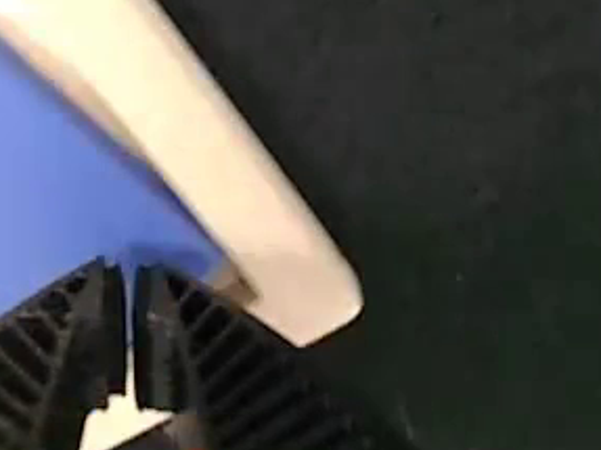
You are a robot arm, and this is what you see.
what is distance between the point at (105, 428) and the point at (470, 137)
(A) 4 centimeters
(B) 7 centimeters
B

From the camera, how far is the point at (166, 400)?
(A) 3 centimeters
(B) 6 centimeters
(C) 12 centimeters
(D) 25 centimeters
C

Based on this photo, what's the distance between the point at (509, 304) and the point at (560, 1)?
(A) 7 centimeters
(B) 5 centimeters
B

When you look at this picture and think about how far things are from the camera, which would you say is nearer, the point at (560, 1) or the point at (509, 304)?
(A) the point at (560, 1)
(B) the point at (509, 304)
A

Let me know the depth of the point at (105, 428).
(A) 15 centimeters
(B) 25 centimeters
(C) 70 centimeters
(D) 41 centimeters
A

In three-dimensional space, how far apart are the point at (130, 151) and the point at (409, 294)?
(A) 5 centimeters
(B) 7 centimeters
A

